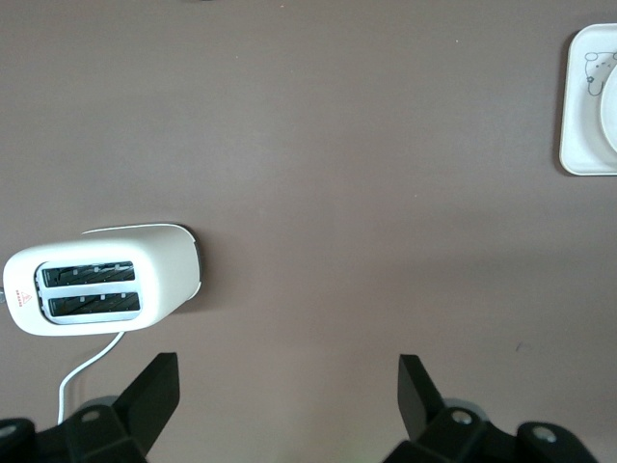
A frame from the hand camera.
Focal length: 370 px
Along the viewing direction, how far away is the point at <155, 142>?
62.3 cm.
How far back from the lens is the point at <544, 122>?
58.4 cm.
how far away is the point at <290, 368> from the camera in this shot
66.6 cm.
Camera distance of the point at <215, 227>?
63.7 cm.
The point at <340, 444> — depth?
68.0 cm.
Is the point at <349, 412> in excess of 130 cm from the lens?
Nope.
